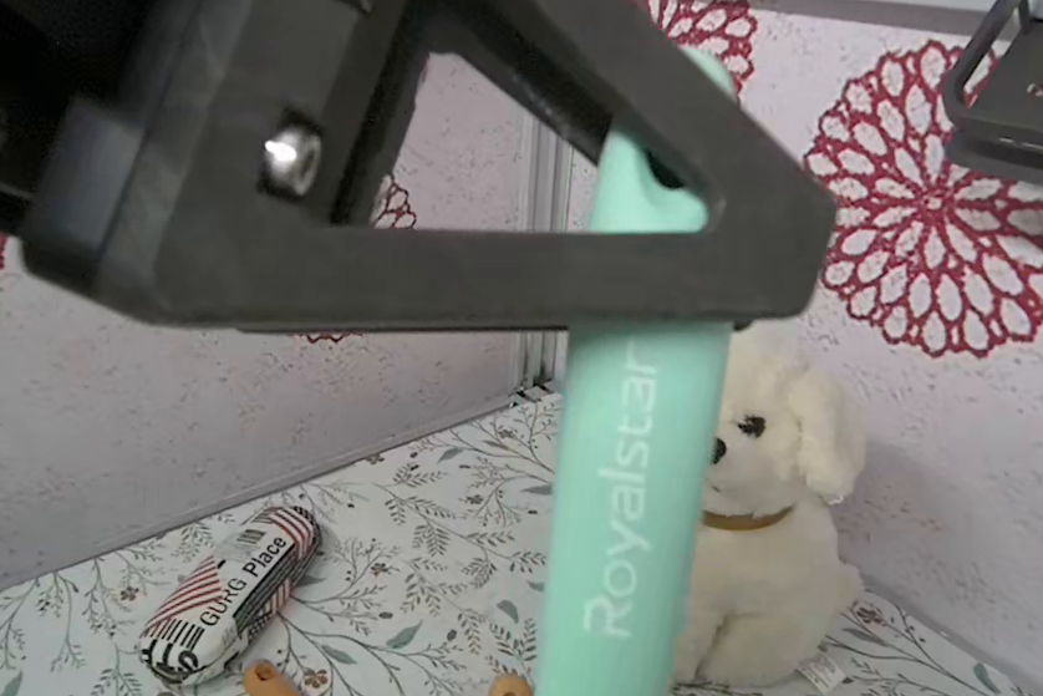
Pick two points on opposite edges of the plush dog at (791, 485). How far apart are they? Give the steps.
Real size ≈ 21.3 cm
Endpoints: (757, 689), (812, 361)
Size in pixels = √((812 − 757)² + (689 − 361)²) = 333 px
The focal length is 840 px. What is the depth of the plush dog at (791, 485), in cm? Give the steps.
Depth = focal length × real size / size in pixels = 840 × 21.3 / 333 = 53.7 cm
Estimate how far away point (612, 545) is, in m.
0.100
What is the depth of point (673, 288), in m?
0.099
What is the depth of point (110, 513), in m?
0.736
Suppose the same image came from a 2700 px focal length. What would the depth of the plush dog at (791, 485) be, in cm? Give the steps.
Depth = focal length × real size / size in pixels = 2700 × 21.3 / 333 = 172.7 cm
